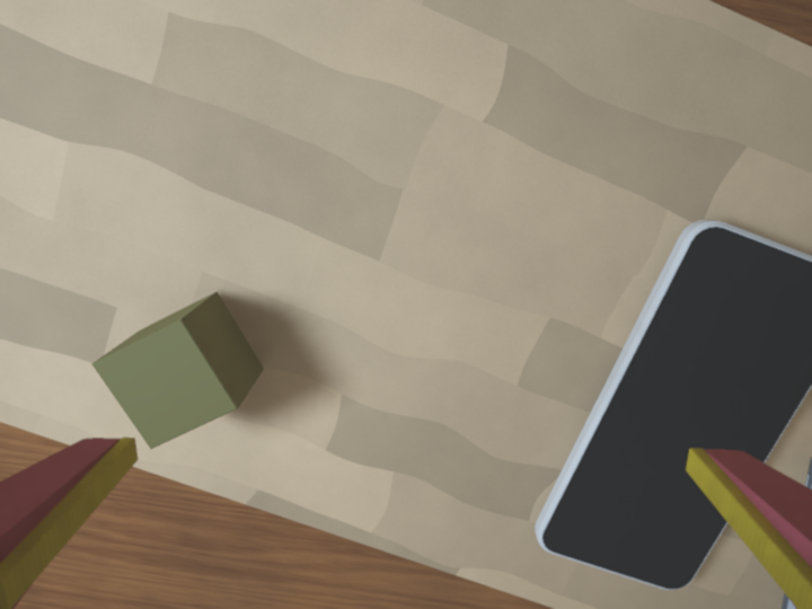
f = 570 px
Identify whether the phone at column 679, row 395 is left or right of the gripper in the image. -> right
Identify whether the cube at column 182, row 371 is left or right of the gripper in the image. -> left
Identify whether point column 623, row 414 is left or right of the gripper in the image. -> right
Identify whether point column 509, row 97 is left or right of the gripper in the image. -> right
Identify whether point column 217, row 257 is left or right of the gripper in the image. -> left
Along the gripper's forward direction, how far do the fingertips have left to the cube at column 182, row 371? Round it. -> roughly 9 cm
